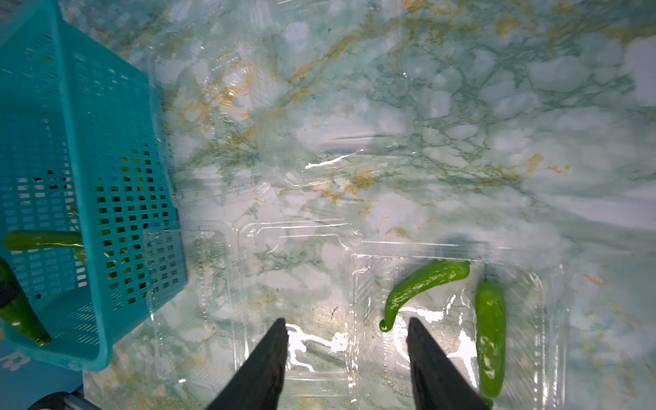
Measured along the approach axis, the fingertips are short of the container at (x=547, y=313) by 64 millimeters.
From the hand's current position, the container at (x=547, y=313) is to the right.
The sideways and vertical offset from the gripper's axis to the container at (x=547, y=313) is 164 millimeters to the right and 68 millimeters down.
